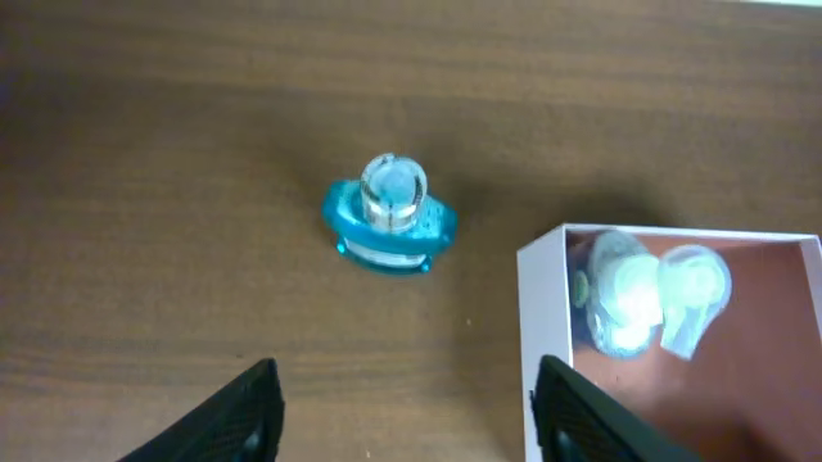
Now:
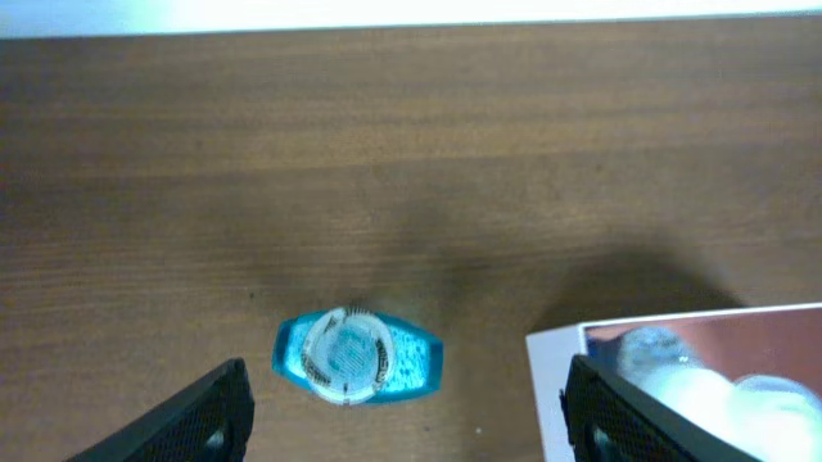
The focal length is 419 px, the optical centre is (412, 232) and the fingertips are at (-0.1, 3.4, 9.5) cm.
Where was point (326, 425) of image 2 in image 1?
[342, 302]
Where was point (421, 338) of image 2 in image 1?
[441, 204]
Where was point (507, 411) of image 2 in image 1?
[494, 309]
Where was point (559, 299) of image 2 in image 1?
[548, 226]
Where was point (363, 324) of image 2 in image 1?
[405, 166]
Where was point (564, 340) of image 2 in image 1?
[549, 244]
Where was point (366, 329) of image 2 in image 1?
[408, 169]
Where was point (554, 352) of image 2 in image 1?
[539, 256]
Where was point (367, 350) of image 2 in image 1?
[408, 183]
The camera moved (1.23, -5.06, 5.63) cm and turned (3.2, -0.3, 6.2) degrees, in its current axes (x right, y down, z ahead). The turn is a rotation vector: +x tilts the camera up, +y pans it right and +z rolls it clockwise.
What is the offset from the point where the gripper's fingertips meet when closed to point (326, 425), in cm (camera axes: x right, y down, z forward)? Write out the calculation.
Same point in image 1: (342, 302)
Lens distortion: small
Without the rotation = (342, 302) rotated by (-3.2, 0.3, -6.2) degrees = (353, 333)
Shift in y = 333 − 425 = -92 px
Pixels from centre = 333 − 232 = 101 px
Depth = (focal length × move down − pixels from centre × move ahead) ÷ shift = (419 × (-5.06) − 101 × 5.63) ÷ (-92) = (-2120.14 − 568.63) ÷ (-92) = -2688.77 ÷ (-92) = 29.2 cm
Right of the camera ≈ -6.0 cm
Down from the camera ≈ 13.6 cm
Offset = (right, down, depth) − fingertips = (-6.0, 13.6, 29.2) − (-0.1, 3.4, 9.5) = (-5.9, 10.2, 19.7) cm
Between the fingers? no
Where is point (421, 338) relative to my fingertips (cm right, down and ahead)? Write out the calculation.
Same point in image 1: (441, 204)
Lens distortion: small
Without the rotation = (441, 204) rotated by (-3.2, 0.3, -6.2) degrees = (441, 224)
Shift in y = 224 − 338 = -114 px
Pixels from centre = 224 − 232 = -8 px
Depth = (focal length × move down − pixels from centre × move ahead) ÷ shift = (419 × (-5.06) − (-8) × 5.63) ÷ (-114) = (-2120.14 − (-45.04)) ÷ (-114) = -2075.1 ÷ (-114) = 18.2 cm
Right of the camera = (x − centre x) × depth ÷ focal length = (421 − 412) × 18.2 ÷ 419 = 0.4 cm
Down from the camera = (y − centre y) × depth ÷ focal length = (338 − 232) × 18.2 ÷ 419 = 4.6 cm
Offset = (right, down, depth) − fingertips = (0.4, 4.6, 18.2) − (-0.1, 3.4, 9.5) = (0.5, 1.2, 8.7) cm
Between the fingers? no
